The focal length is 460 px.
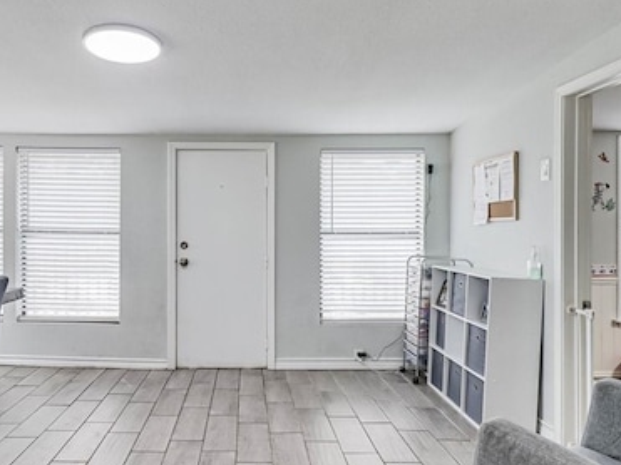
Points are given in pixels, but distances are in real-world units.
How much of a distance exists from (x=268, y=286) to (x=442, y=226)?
5.53ft

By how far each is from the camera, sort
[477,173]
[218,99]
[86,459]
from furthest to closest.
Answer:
1. [477,173]
2. [218,99]
3. [86,459]

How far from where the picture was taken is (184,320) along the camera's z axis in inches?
163

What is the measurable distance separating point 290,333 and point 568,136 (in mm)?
2610

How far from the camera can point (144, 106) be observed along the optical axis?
324cm

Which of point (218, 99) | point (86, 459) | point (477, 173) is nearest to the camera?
point (86, 459)

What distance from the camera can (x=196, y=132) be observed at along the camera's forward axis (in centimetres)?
410

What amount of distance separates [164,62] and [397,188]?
2587 millimetres

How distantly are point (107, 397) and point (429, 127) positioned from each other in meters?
3.48

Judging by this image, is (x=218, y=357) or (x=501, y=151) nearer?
(x=501, y=151)

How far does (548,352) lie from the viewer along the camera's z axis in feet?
9.58

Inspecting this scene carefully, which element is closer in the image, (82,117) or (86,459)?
(86,459)

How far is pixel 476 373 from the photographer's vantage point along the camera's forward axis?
10.3ft

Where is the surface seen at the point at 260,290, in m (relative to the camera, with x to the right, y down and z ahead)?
(-0.49, 0.54, 4.21)

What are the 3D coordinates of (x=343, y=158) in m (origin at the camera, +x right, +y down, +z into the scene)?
(0.27, -0.68, 4.38)

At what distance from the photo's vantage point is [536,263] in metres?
2.99

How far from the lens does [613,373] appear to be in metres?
4.44

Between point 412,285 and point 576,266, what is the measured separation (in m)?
1.66

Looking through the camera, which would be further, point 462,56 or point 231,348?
point 231,348

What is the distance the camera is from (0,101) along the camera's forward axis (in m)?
3.01

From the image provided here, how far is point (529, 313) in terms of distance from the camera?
2958mm

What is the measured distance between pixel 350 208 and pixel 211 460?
2604 mm

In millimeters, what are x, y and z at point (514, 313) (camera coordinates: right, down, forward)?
(1180, 488, 2948)
